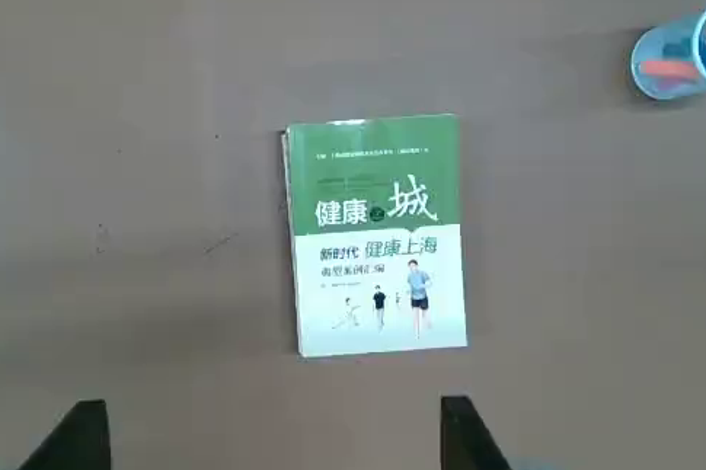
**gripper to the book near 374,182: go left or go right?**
right

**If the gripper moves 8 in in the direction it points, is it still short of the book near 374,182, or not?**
yes

